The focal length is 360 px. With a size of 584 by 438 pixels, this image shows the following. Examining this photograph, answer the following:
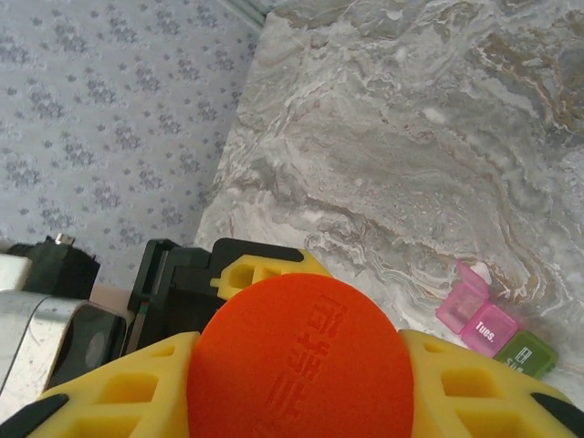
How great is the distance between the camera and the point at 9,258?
0.102 metres

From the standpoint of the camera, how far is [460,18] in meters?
0.401

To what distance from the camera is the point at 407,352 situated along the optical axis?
0.081 m

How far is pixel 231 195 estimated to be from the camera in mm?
650

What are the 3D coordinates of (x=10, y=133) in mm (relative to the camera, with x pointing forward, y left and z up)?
(549, 440, 134)

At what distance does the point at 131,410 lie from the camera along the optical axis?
0.208 ft

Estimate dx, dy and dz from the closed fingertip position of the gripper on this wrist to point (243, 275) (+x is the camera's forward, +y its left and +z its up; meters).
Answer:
(0.061, 0.023, 0.011)

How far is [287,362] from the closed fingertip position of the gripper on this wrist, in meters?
0.016

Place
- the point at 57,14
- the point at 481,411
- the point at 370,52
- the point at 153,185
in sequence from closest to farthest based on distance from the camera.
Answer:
the point at 481,411, the point at 370,52, the point at 57,14, the point at 153,185

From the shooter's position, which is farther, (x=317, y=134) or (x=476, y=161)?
(x=317, y=134)

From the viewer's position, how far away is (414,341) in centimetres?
8.6

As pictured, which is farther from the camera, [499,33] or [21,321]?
[499,33]

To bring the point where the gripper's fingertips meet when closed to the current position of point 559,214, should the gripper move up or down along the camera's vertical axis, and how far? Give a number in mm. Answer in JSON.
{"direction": "up", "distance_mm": 39}

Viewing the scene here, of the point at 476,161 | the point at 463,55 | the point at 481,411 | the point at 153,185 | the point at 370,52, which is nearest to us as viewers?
the point at 481,411

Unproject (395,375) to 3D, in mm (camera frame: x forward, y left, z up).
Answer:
(78, -23, -34)

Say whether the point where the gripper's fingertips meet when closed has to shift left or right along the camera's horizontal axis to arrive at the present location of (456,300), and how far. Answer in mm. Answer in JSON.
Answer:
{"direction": "right", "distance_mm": 140}

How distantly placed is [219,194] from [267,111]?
0.589ft

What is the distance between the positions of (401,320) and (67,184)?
580 millimetres

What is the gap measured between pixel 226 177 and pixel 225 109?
19.1 cm

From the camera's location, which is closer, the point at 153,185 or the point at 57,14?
the point at 57,14

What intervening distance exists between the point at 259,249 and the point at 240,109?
61.1cm

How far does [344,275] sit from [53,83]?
1.822ft

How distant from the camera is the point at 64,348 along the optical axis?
3.50 inches

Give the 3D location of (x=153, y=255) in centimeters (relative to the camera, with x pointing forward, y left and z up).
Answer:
(16.5, 6.5, -1.7)

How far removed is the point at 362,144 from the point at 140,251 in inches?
19.44

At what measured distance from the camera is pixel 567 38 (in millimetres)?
316

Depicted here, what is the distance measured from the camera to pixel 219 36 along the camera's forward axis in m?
0.741
